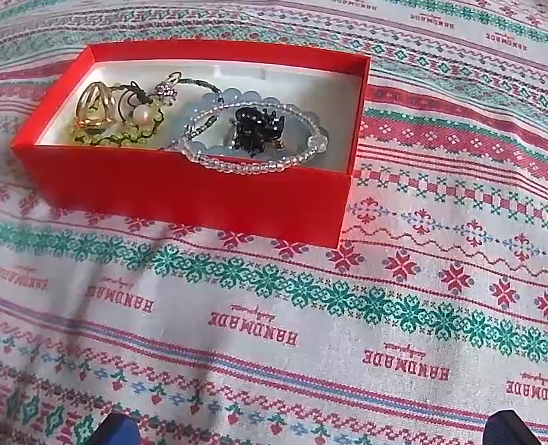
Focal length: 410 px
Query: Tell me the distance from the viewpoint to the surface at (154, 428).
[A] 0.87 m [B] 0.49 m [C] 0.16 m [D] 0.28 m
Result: C
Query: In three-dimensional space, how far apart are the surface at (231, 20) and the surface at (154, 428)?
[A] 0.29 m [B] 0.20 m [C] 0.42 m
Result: A
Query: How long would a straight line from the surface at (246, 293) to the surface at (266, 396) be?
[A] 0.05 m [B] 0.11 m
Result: A
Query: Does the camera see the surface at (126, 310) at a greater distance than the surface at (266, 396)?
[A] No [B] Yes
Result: B
